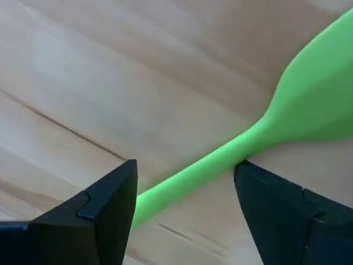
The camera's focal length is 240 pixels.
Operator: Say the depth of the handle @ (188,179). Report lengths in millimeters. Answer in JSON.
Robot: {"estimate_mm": 108}
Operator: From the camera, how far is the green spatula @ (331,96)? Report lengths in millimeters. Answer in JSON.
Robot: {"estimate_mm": 81}
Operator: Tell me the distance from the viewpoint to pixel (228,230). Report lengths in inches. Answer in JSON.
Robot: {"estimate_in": 4.8}
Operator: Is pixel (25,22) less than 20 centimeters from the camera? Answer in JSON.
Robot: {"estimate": true}
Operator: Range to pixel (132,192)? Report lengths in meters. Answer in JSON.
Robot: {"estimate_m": 0.091}
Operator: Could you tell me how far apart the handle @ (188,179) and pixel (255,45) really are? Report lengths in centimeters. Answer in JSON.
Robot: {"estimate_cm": 6.1}
